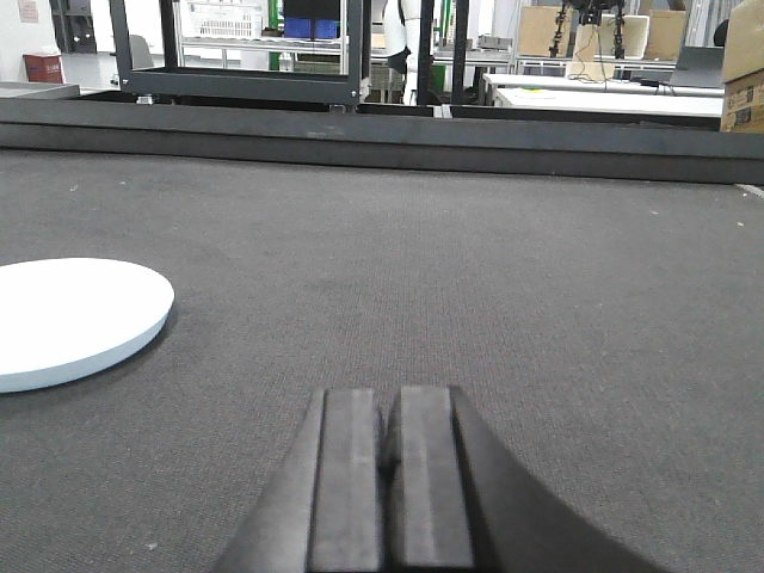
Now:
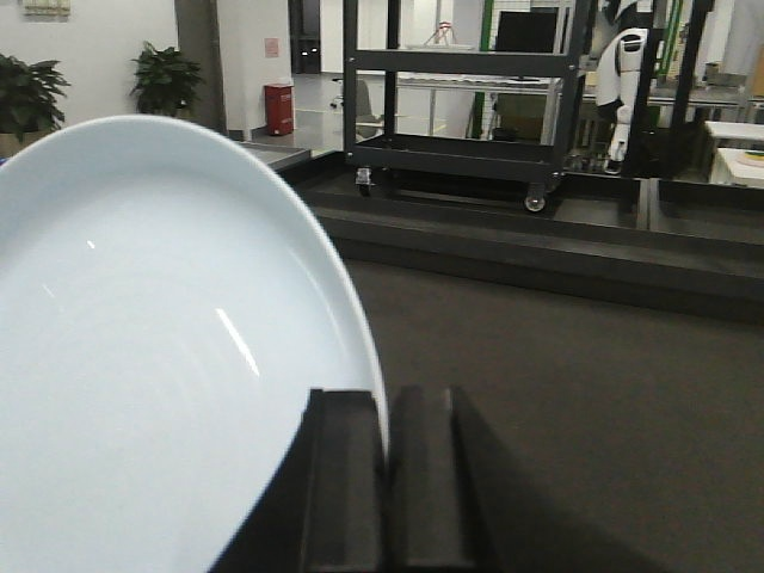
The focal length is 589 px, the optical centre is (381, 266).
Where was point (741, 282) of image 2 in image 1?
[533, 134]
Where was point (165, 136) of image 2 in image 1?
out of view
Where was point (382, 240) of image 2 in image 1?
[165, 126]
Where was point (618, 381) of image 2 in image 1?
[432, 217]
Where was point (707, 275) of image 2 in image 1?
[502, 130]
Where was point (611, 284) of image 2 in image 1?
[417, 151]
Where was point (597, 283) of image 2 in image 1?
[403, 152]
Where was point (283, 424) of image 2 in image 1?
out of view
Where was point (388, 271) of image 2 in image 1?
[176, 160]
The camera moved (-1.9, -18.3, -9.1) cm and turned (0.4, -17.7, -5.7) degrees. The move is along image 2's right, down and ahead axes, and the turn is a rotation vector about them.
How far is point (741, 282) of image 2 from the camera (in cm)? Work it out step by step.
In image 1: (533, 134)
Lens distortion: small
Corrected for the turn = (533, 134) rotated by (-0.4, 17.7, 5.7) degrees = (766, 147)
Disparity in y = 147 - 282 = -135 px
Pixels from centre = 147 - 266 = -119 px
Depth = (focal length * move down - pixels from centre * move ahead) / disparity = (589 * (-18.3) - (-119) * (-9.1)) / (-135) = (-10778.7 - 1082.9) / (-135) = -11861.6 / (-135) = 87.9 cm
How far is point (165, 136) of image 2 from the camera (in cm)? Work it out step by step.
In image 1: out of view, so can't triangulate
Depth by eye ≈ 17.4 cm
